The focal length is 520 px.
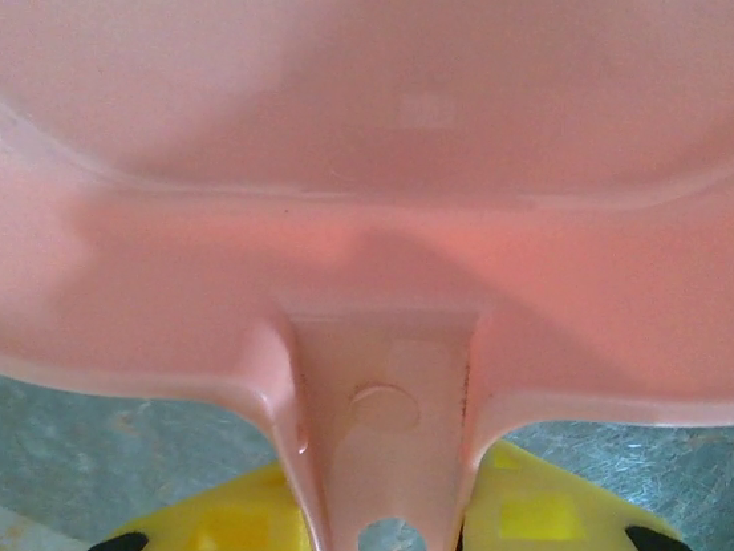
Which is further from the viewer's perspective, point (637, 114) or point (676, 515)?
point (676, 515)

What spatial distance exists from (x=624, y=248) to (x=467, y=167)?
25mm

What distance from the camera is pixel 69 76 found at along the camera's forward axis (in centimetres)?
7.5

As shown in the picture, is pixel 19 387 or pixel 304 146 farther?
pixel 19 387

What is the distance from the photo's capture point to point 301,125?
0.077 metres

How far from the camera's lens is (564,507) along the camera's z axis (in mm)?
64

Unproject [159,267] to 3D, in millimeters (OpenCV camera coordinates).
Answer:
(-27, -1, 68)

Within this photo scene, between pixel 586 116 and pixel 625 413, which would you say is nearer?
pixel 625 413

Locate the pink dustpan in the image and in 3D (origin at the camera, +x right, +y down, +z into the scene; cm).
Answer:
(385, 156), at (0.3, -1.8, 7.8)

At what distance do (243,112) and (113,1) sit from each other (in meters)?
0.022

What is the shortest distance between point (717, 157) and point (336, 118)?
5.5cm

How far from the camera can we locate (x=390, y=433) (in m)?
0.064

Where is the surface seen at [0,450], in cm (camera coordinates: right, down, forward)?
(-20.8, 10.0, 29.9)

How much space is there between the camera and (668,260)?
0.066 metres

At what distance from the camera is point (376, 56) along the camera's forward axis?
72 mm

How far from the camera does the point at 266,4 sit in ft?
0.229

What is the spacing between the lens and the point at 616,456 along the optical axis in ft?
0.616

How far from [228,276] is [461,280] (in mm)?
29
